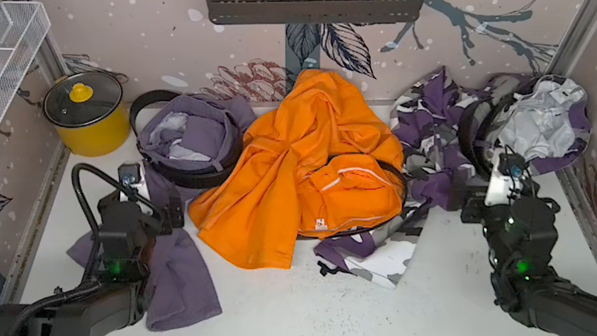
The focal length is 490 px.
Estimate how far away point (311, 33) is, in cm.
113.1
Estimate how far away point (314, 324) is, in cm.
88.2
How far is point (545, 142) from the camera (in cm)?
110.4
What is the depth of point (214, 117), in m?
1.103
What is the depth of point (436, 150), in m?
1.036
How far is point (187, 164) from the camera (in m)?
1.011
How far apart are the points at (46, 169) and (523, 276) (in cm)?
103.0
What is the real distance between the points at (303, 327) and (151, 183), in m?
0.428
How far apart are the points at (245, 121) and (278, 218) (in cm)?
27.2
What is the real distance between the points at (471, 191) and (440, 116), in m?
0.404
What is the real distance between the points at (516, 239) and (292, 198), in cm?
42.5
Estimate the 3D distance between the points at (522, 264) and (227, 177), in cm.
56.4
